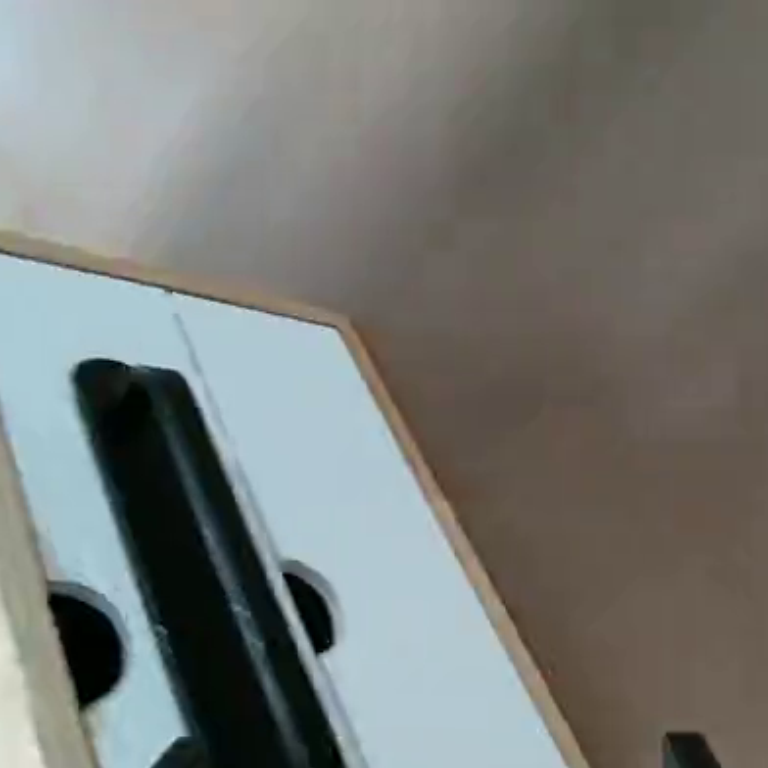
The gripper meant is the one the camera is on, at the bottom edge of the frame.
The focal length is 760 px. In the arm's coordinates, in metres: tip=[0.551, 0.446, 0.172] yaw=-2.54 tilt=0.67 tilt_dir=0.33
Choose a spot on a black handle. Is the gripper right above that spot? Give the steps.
Black handle: pixel (212, 629)
Going straight down, the gripper lands at: (737, 630)
Error right in the picture ≈ -0.094 m
Error up in the picture ≈ 0.013 m
Picture right, in the arm's axes = (cos(yaw), sin(yaw)) = (cos(-2.54), sin(-2.54)) = (-0.824, -0.566)
Picture up, in the arm's axes = (-sin(yaw), cos(yaw)) = (0.566, -0.824)
Move = error right · picture right + error up · picture up = -0.094 · (-0.824, -0.566) + 0.013 · (0.566, -0.824) = (0.085, 0.042) m
Target = tip + move = (0.551, 0.446) + (0.085, 0.042) = (0.636, 0.488) m
Distance to move = √(0.085² + 0.042²) = 0.095 m
Lined up (within 0.02 m)? 0.095 ≥ 0.02, so no
